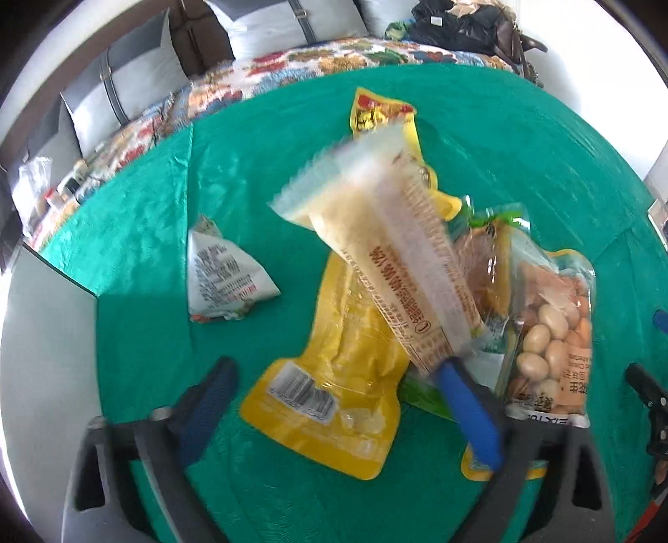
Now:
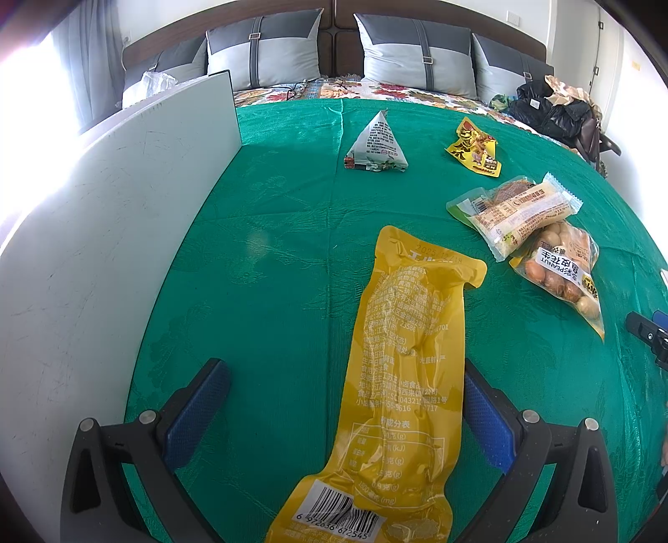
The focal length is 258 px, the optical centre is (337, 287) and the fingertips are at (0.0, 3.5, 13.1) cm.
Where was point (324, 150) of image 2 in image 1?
[172, 284]
